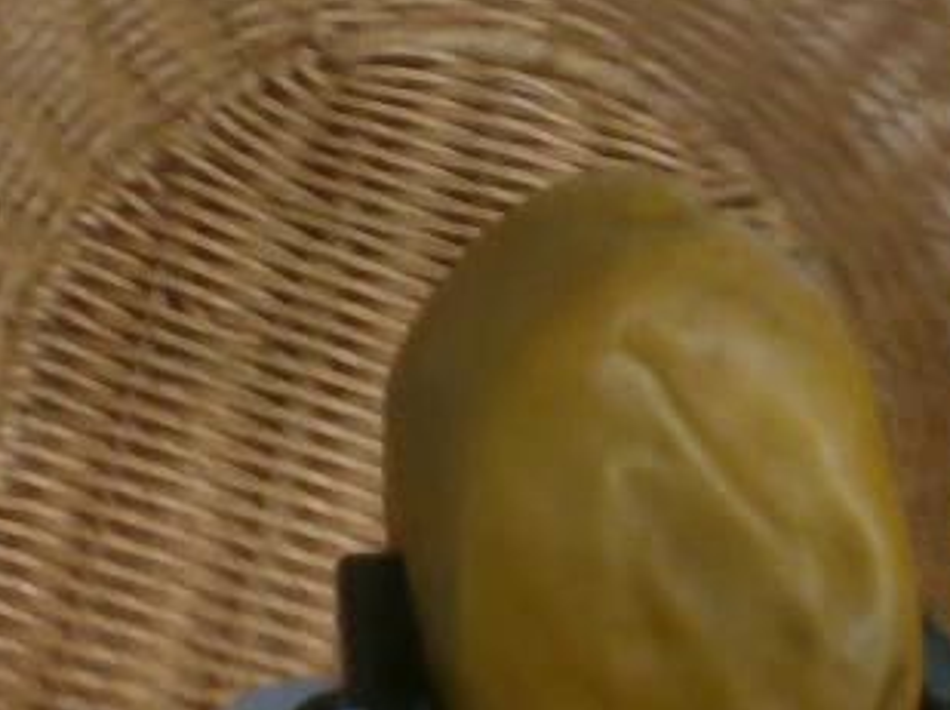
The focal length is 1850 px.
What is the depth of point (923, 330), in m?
0.370
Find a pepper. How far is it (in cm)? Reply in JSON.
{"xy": [677, 551], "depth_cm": 14.1}
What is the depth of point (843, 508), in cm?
14.4
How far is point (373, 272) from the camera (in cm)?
39.7
